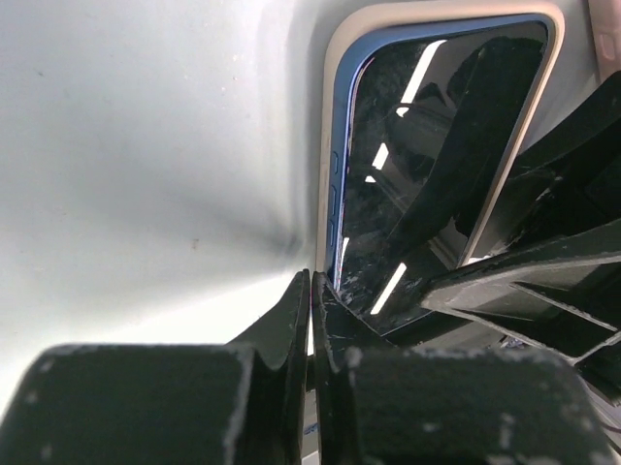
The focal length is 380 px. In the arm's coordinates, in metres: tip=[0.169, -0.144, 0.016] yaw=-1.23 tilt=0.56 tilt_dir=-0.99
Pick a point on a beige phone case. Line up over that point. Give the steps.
Beige phone case: pixel (367, 19)
Going straight down, the gripper lands at: (296, 263)
Offset right in the image ≈ 0.020 m
Offset up in the image ≈ 0.089 m
Image right, in the arm's axes = (cos(yaw), sin(yaw)) = (cos(-1.23), sin(-1.23)) = (0.334, -0.942)
Image up, in the arm's axes = (-sin(yaw), cos(yaw)) = (0.942, 0.334)
Move = offset right · image right + offset up · image up = 0.020 · (0.334, -0.942) + 0.089 · (0.942, 0.334) = (0.091, 0.011) m
Target = tip + move = (0.169, -0.144) + (0.091, 0.011) = (0.260, -0.133) m
Length of the move = √(0.091² + 0.011²) = 0.092 m
Lined up to begin with (within 0.02 m)? 0.092 ≥ 0.02, so no
